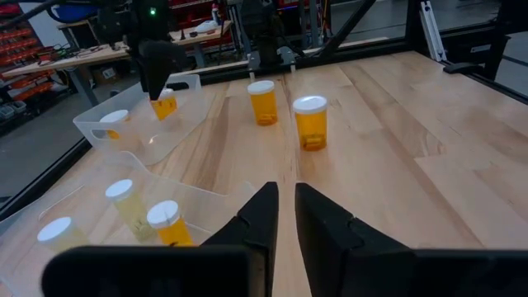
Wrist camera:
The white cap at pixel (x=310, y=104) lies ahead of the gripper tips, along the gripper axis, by 25.7 cm.
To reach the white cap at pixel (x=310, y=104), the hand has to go right.
